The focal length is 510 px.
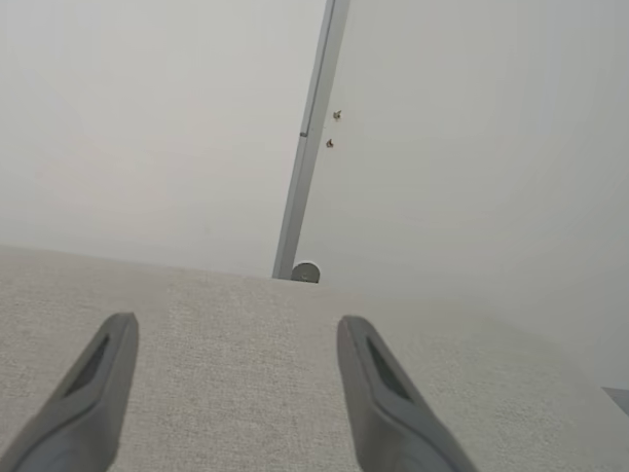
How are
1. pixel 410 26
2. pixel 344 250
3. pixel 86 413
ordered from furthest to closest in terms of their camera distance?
pixel 344 250
pixel 410 26
pixel 86 413

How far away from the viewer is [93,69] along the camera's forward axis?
0.569m

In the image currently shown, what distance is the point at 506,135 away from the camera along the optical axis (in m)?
0.747

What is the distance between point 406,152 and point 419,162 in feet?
0.083

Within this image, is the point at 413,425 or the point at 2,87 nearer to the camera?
the point at 413,425

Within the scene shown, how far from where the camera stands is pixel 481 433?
0.321m

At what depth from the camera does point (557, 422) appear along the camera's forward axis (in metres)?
0.360

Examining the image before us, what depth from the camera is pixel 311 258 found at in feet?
2.562

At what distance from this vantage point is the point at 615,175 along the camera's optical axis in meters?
0.790

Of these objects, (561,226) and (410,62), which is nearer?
(410,62)

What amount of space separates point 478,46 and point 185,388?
59.6 cm

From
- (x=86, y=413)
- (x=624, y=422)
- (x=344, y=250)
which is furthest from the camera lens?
(x=344, y=250)

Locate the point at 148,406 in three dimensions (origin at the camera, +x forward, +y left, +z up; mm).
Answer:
(260, 90, -93)

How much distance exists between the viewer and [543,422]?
35.4 centimetres

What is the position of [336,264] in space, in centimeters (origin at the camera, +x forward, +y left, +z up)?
(79.0, -3.2, -4.4)

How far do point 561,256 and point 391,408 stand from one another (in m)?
0.832

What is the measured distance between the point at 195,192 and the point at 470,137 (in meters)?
0.380

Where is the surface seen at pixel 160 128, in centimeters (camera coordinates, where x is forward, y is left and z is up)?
(60.7, 18.7, 13.2)

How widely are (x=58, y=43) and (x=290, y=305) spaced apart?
40.9 centimetres

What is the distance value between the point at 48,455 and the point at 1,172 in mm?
651

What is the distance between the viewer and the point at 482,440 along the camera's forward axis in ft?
1.028

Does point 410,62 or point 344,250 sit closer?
point 410,62

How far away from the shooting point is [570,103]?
0.742m
